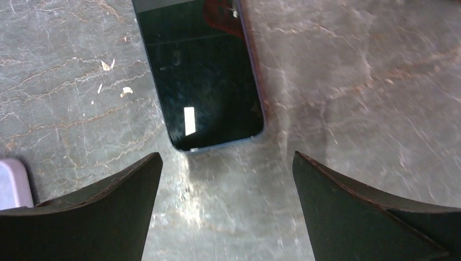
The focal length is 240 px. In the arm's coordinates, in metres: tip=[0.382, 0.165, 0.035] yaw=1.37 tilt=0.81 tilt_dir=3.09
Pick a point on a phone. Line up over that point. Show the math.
Phone: pixel (192, 32)
Where the gripper would land: (231, 152)
Error right in the image ≈ -0.025 m
Error up in the image ≈ 0.085 m
Image right, in the arm's axes = (cos(yaw), sin(yaw)) = (cos(1.37), sin(1.37)) = (0.199, 0.980)
Image up, in the arm's axes = (-sin(yaw), cos(yaw)) = (-0.980, 0.199)
Move = error right × image right + error up × image up = -0.025 × (0.199, 0.980) + 0.085 × (-0.980, 0.199) = (-0.088, -0.008) m
Goal = tip + move = (0.382, 0.165) + (-0.088, -0.008) = (0.294, 0.157) m
Length of the move = √((-0.088)² + (-0.008)²) = 0.088 m
Lined up to begin with (within 0.02 m)? 0.088 ≥ 0.02, so no
